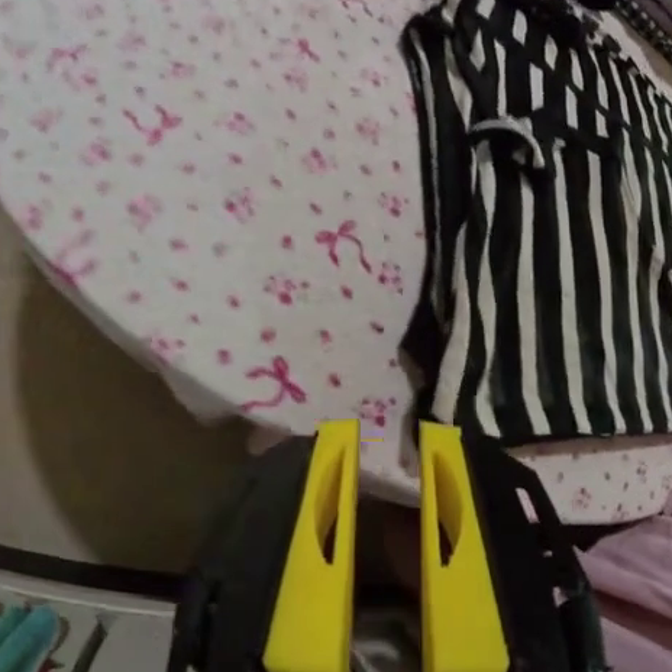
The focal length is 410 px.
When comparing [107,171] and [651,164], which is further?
[651,164]

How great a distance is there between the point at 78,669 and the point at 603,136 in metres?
0.939

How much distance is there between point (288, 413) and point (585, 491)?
251 millimetres

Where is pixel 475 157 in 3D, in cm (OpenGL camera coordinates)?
(9.9, 13.8, -28.7)

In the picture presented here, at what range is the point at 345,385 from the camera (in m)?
0.240

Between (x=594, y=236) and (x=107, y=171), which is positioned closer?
(x=107, y=171)

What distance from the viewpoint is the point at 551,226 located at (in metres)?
0.303

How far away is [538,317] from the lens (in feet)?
0.928

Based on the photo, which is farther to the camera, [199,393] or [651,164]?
[651,164]

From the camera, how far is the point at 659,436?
318mm

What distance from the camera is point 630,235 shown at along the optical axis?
339mm

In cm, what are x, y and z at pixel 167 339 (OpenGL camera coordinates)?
(-9.3, 0.1, -21.8)

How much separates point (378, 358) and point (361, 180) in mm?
122

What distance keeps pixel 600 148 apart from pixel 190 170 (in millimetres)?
376

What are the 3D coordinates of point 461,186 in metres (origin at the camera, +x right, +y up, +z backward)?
(0.085, 0.110, -0.279)

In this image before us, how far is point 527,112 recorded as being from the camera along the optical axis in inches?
12.59

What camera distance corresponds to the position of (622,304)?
315 millimetres

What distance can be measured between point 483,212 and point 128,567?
3.601ft

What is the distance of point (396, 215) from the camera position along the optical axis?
27.3 cm

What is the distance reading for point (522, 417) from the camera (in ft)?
0.858

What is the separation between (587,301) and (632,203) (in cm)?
15.6
